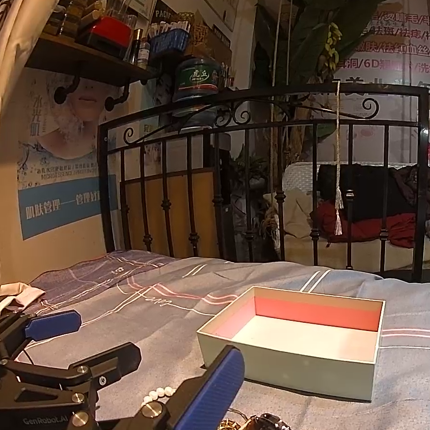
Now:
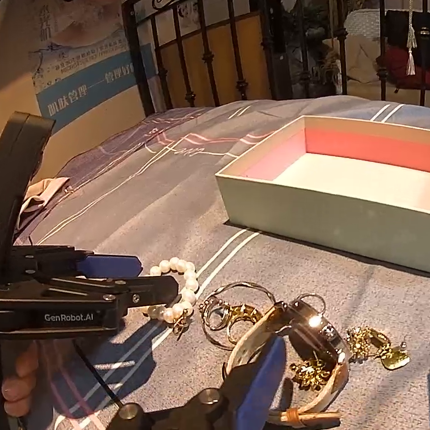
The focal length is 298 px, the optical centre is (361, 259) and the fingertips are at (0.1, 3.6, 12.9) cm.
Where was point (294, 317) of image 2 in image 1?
[264, 424]
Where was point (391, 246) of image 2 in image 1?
[322, 383]
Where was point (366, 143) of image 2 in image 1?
[300, 308]
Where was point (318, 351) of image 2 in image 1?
out of view
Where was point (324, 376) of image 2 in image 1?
out of view
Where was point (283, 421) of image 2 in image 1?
out of view
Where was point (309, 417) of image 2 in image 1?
out of view
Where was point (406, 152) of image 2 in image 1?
[329, 315]
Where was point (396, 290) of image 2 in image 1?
[327, 411]
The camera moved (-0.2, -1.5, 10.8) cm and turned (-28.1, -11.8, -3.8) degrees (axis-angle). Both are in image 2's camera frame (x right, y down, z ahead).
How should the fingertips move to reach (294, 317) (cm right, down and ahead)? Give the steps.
Match in image 1: (264, 424)
Lens distortion: too large to triangulate
Depth by eye ≈ 13.4 cm
Right of the camera = (x - centre x) * depth / focal length = (294 - 361) * 13.4 / 298 = -3.0 cm
Down from the camera = (y - centre y) * depth / focal length = (317 - 259) * 13.4 / 298 = 2.6 cm
Offset = (right, down, depth) - fingertips = (-3.0, 2.6, 13.4) - (0.1, 3.6, 12.9) = (-3.1, -1.0, 0.5) cm
Between the fingers? maybe
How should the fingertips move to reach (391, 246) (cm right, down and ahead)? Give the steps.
Match in image 1: (322, 383)
Lens distortion: too large to triangulate
Depth by eye ≈ 19.5 cm
Right of the camera = (x - centre x) * depth / focal length = (391 - 361) * 19.5 / 298 = 2.0 cm
Down from the camera = (y - centre y) * depth / focal length = (246 - 259) * 19.5 / 298 = -0.9 cm
Offset = (right, down, depth) - fingertips = (2.0, -0.9, 19.5) - (0.1, 3.6, 12.9) = (1.9, -4.5, 6.6) cm
Between the fingers? no
